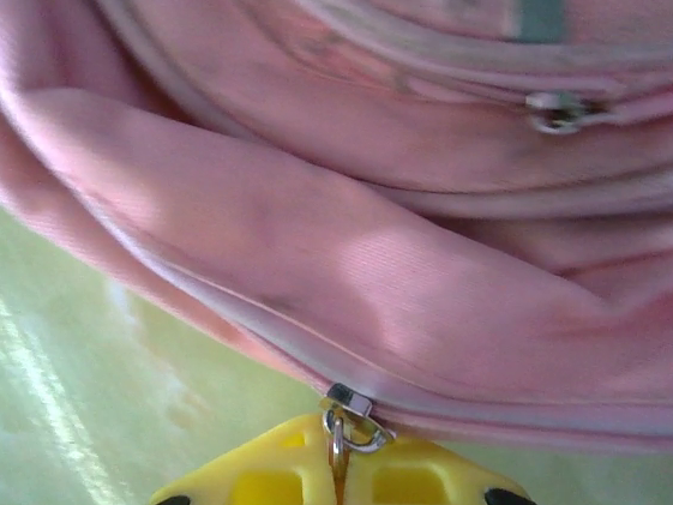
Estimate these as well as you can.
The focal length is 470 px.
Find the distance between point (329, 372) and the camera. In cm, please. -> 9.0 cm.
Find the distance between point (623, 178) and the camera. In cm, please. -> 9.4 cm.
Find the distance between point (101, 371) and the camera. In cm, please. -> 11.1 cm.
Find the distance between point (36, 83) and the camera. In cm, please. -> 8.1 cm.
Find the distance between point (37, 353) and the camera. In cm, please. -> 11.0 cm.
